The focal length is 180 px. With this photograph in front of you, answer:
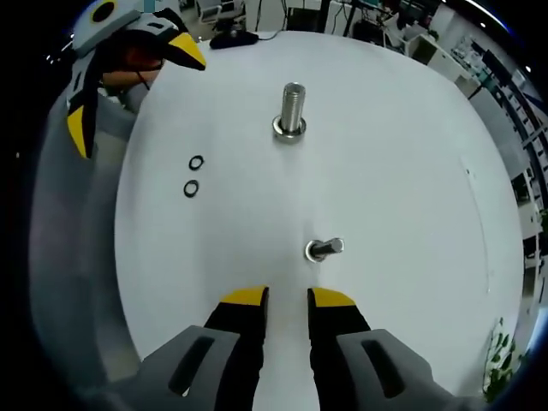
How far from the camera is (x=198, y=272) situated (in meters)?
0.145

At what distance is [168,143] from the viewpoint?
0.602 feet

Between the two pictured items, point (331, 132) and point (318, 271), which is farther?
point (331, 132)

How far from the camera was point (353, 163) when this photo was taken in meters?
0.184

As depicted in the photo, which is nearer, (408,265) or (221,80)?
(408,265)

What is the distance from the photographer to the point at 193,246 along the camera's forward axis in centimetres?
15.2

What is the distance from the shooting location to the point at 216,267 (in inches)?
5.81

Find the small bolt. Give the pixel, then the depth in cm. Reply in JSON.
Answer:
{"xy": [324, 247], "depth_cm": 11.5}

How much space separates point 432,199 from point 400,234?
0.086 m

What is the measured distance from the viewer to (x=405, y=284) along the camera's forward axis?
0.148m

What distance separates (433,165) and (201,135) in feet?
1.067

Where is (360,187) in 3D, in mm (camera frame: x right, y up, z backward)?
(84, 24, -176)

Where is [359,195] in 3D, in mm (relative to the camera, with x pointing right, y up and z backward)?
(80, 14, -173)

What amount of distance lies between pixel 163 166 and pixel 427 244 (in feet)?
1.064

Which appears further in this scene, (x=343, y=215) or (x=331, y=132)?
(x=331, y=132)

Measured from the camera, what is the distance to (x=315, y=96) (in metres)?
0.214

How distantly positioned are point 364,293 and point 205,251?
0.153m

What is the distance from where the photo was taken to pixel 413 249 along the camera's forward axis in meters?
0.159
